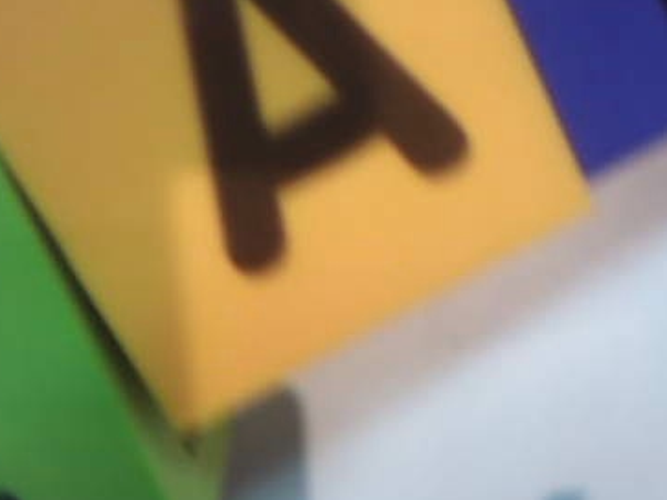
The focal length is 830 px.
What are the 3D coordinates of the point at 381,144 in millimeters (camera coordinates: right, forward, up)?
(5, 82, 10)

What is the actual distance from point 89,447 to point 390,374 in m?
0.07

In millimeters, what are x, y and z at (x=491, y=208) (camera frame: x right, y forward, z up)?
(16, 83, 4)

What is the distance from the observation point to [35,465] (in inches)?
3.31

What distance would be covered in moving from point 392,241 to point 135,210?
0.083ft

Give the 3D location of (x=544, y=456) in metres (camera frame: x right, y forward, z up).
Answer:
(0.037, 0.144, -0.036)

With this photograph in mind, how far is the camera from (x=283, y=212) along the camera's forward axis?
8.2 centimetres

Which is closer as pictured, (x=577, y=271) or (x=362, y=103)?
(x=362, y=103)

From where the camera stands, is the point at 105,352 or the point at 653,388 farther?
the point at 653,388

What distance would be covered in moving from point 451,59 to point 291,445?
0.267 feet

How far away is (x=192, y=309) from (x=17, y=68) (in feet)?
0.09

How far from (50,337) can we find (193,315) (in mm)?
14

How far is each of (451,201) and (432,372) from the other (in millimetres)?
63

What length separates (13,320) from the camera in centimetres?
8.1

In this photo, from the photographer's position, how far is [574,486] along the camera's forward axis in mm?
145

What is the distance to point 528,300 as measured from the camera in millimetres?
139

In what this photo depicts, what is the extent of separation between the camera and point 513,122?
3.23 inches

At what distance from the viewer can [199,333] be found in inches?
3.29

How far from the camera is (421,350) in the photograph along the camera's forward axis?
0.14 meters

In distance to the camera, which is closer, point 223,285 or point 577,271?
point 223,285

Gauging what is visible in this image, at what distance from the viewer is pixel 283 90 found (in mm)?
80
